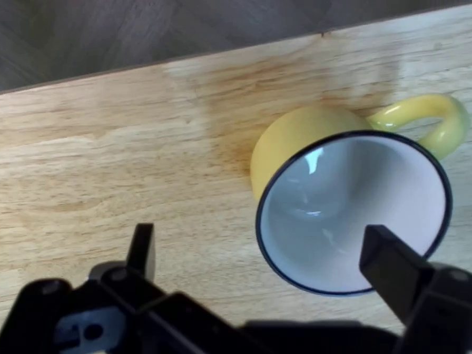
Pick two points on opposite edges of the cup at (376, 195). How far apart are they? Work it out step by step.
Physical size ≈ 9.2 cm
Opposite edges: (258, 206), (450, 189)
Size in pixels = √((450 - 258)² + (206 - 189)²) = 193 px
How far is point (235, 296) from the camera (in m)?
0.328
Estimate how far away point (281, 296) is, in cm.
32.6
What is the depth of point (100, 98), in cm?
26.3
